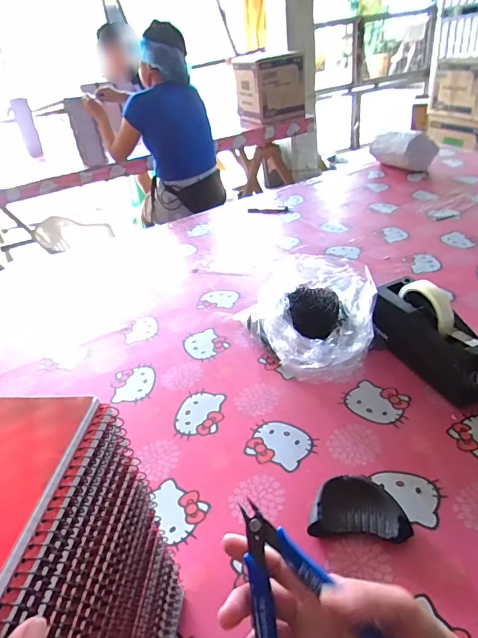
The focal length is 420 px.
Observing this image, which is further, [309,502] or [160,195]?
[160,195]

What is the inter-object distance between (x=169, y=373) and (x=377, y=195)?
866 mm

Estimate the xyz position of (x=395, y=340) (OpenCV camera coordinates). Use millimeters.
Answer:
(246, 34, 653)

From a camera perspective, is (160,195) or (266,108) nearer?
(160,195)

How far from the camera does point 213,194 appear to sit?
5.882 ft

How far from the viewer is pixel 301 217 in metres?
1.152

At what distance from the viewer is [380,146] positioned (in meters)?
1.367

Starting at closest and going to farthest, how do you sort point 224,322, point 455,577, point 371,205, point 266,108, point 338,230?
point 455,577 → point 224,322 → point 338,230 → point 371,205 → point 266,108

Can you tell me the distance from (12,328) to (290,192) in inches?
35.67

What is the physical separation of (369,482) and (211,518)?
190 millimetres

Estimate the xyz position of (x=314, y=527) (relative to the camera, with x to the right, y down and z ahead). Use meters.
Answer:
(0.083, 0.227, 0.454)

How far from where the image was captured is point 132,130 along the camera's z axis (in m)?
1.668

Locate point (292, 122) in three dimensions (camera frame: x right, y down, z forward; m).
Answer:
(0.284, -1.032, 2.194)

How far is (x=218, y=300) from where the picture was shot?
2.877ft

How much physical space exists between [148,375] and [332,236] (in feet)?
1.918

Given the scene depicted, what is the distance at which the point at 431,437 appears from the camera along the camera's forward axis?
55.0 centimetres

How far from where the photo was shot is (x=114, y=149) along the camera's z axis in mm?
1733

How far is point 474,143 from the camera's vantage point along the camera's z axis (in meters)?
2.258

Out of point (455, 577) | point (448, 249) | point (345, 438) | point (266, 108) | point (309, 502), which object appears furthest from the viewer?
point (266, 108)

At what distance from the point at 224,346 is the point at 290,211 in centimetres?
61.0

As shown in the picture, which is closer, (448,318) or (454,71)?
(448,318)

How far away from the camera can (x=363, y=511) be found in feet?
1.523

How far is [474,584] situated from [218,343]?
0.485m
